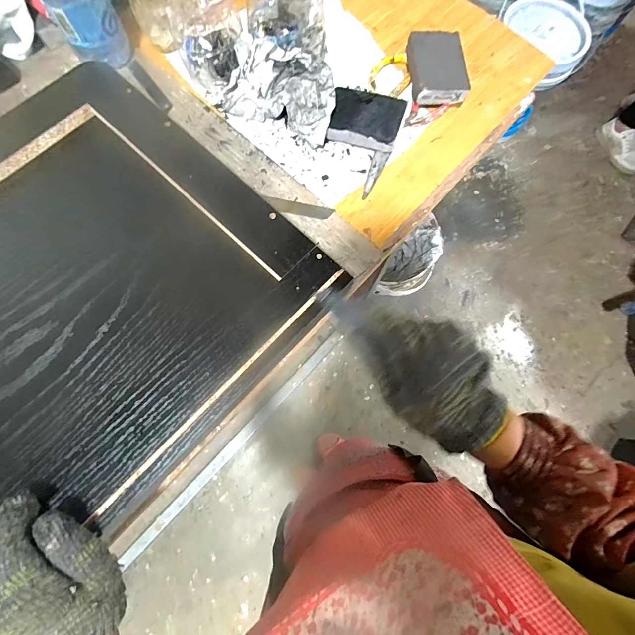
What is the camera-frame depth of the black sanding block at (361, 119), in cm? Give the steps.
Edges: (331, 114), (400, 128)
Real size parallel to the image plane: about 9.1 cm
Size in the image = sqrt((400 - 331)^2 + (128 - 114)^2) = 70 px
Focal length: about 340 px
Distance = focal length * real size / size in the image = 340 * 9.1 / 70 = 44.2 cm
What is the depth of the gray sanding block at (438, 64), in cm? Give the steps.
Edges: (438, 31), (438, 106)
Real size parallel to the image plane: about 10.3 cm
Size in the image = 106 - 31 = 75 px
Distance = focal length * real size / size in the image = 340 * 10.3 / 75 = 46.7 cm
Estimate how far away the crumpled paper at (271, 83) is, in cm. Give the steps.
Edges: (231, 74), (335, 107)
Real size parallel to the image plane: about 13.9 cm
Size in the image = sqrt((335 - 231)^2 + (107 - 74)^2) = 109 px
Distance = focal length * real size / size in the image = 340 * 13.9 / 109 = 43.4 cm
